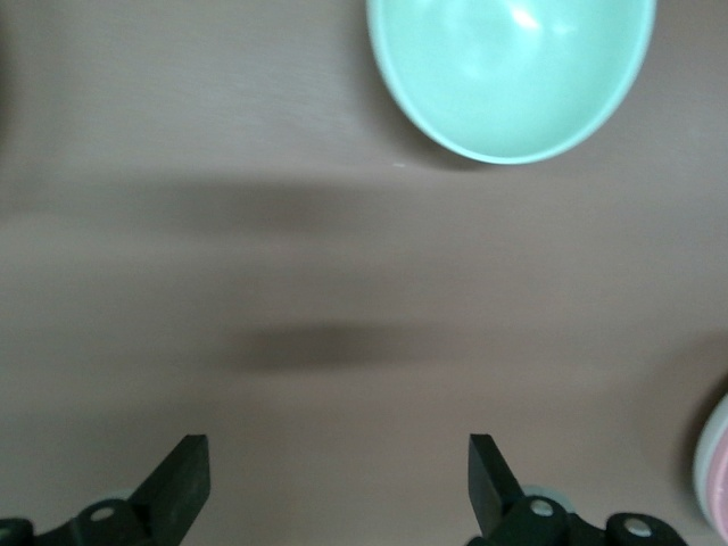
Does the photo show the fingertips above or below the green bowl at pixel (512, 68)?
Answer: below
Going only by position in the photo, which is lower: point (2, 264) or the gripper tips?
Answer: the gripper tips
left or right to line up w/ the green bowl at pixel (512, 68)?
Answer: right
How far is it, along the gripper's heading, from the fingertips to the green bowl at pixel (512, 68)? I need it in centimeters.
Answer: 9.0 centimeters
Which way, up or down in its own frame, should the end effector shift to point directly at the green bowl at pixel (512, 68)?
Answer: up
